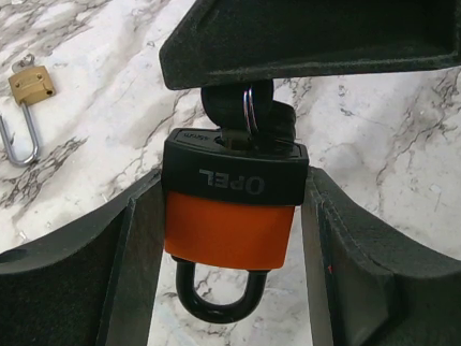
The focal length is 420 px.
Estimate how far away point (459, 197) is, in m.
0.287
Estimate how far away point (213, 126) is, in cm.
32.1
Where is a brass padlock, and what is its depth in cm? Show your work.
Position in the image: (32, 87)
Endpoints: (13, 92), (49, 78)
Size in the image = sqrt((49 - 13)^2 + (92 - 78)^2) = 39 px
True size ≈ 2.9 cm
Depth = focal length * true size / size in the image = 420 * 2.9 / 39 = 31.2 cm
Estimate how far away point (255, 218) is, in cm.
13.3
